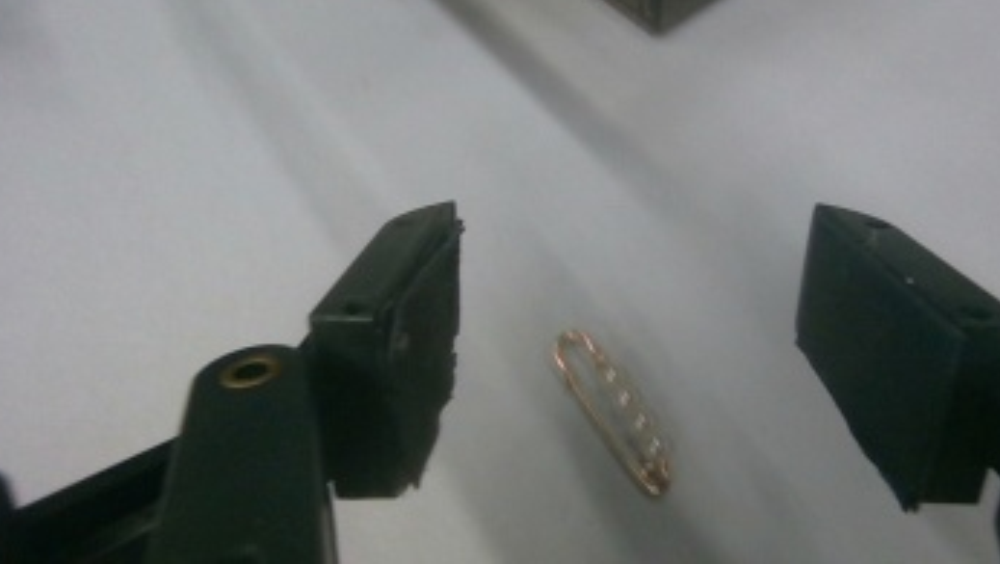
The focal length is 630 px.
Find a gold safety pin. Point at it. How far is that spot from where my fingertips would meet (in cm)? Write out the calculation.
Where the fingertips would meet: at (617, 253), depth ≈ 11.2 cm
Gold safety pin: at (617, 412), depth ≈ 13.5 cm
Forward = object depth − fingertip depth = 13.5 − 11.2 = 2.3 cm
Right of the fingertips ≈ 0.2 cm
Down from the fingertips ≈ 3.5 cm
Distance = √(forward² + right² + down²) = √(2.3² + 0.2² + 3.5²) = 4.2 cm
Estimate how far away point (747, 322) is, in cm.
14.4
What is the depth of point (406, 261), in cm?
8.0
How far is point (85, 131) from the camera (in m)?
0.189
